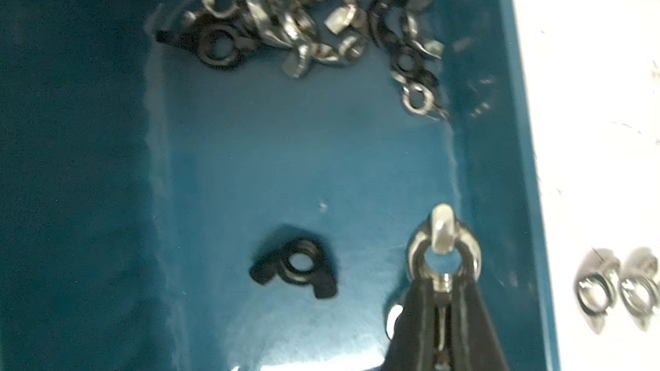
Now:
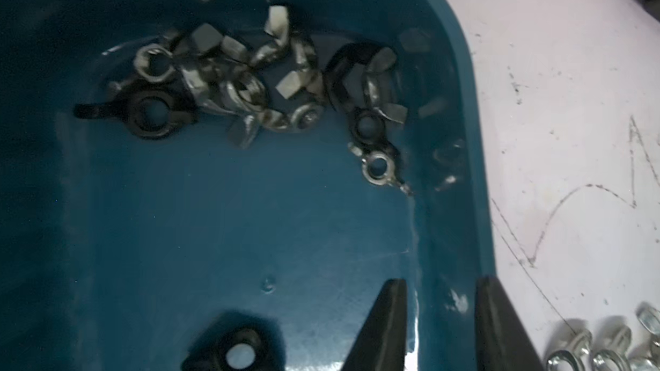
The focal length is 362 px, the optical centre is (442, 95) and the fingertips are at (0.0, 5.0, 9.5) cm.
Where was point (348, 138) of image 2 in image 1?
[390, 72]
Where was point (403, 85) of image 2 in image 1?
[439, 22]
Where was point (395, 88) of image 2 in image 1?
[431, 26]
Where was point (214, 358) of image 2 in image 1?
[279, 261]
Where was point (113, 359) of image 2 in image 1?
[190, 263]
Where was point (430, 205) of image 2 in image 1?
[468, 131]
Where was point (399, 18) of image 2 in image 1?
out of view
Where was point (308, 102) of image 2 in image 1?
[355, 35]
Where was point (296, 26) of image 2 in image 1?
out of view
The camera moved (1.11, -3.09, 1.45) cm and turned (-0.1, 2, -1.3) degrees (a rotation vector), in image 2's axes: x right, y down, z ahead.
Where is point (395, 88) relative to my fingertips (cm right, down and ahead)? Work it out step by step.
Match in image 1: (431, 26)
Lens distortion: small
Without the rotation = (431, 26) rotated by (0.1, -2, 1.3) degrees = (420, 25)
Disparity in y = 25 - 88 = -63 px
Pixels from centre = 25 - 95 = -70 px
Depth = (focal length * move down - pixels from centre * move ahead) / disparity = (362 * (-3.09) - (-70) * 1.45) / (-63) = (-1118.58 - (-101.5)) / (-63) = -1017.08 / (-63) = 16.1 cm
Right of the camera = (x - centre x) * depth / focal length = (395 - 442) * 16.1 / 362 = -2.1 cm
Down from the camera = (y - centre y) * depth / focal length = (88 - 95) * 16.1 / 362 = -0.3 cm
From the fingertips = (right, down, depth) - fingertips = (-2.1, -0.3, 16.1) - (0.0, 5.0, 9.5) = (-2.1, -5.3, 6.6) cm
Would the fingertips close on that exact spot? no
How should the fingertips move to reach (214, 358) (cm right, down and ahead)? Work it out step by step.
Match in image 1: (279, 261)
Lens distortion: small
Without the rotation = (279, 261) rotated by (0.1, -2, 1.3) degrees = (260, 259)
Disparity in y = 259 - 358 = -99 px
Pixels from centre = 259 - 95 = 164 px
Depth = (focal length * move down - pixels from centre * move ahead) / disparity = (362 * (-3.09) - 164 * 1.45) / (-99) = (-1118.58 - 237.8) / (-99) = -1356.38 / (-99) = 13.7 cm
Right of the camera ≈ -8.6 cm
Down from the camera ≈ 9.4 cm
From the fingertips = (right, down, depth) - fingertips = (-8.6, 9.4, 13.7) - (0.0, 5.0, 9.5) = (-8.6, 4.4, 4.2) cm
Would the fingertips close on that exact spot? no
